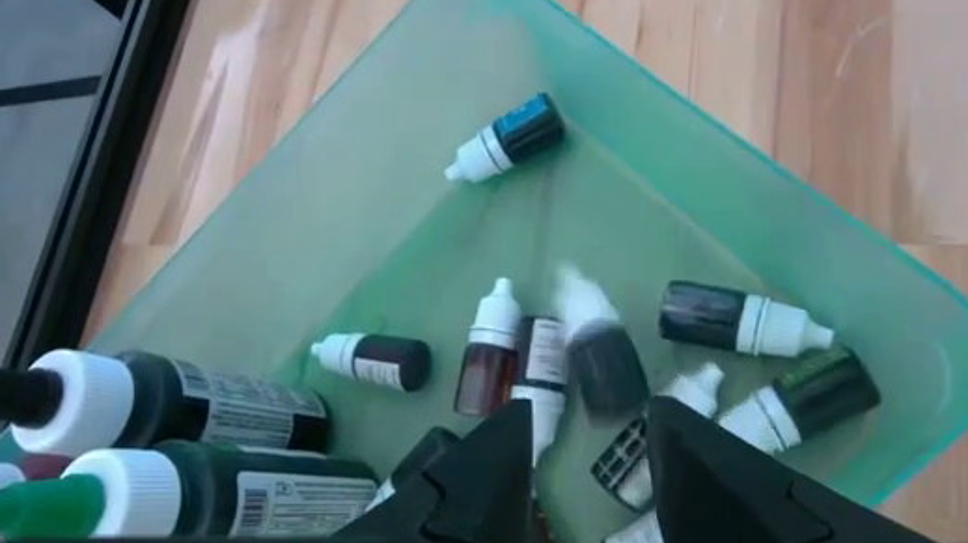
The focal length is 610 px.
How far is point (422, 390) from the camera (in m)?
0.227
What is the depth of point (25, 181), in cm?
186.9
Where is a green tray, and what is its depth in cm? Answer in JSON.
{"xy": [345, 245], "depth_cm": 23.5}
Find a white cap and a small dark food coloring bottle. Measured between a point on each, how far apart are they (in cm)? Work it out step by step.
White cap: at (84, 426), depth ≈ 15.3 cm
Small dark food coloring bottle: at (383, 361), depth ≈ 21.3 cm
Difference in the image plane ≈ 6.3 cm
Depth difference = 21.3 - 15.3 = 6.0 cm
Total distance = sqrt(difference in the image plane^2 + depth difference^2) = sqrt(6.3^2 + 6.0^2) = 8.7 cm
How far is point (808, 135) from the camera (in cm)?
20.1
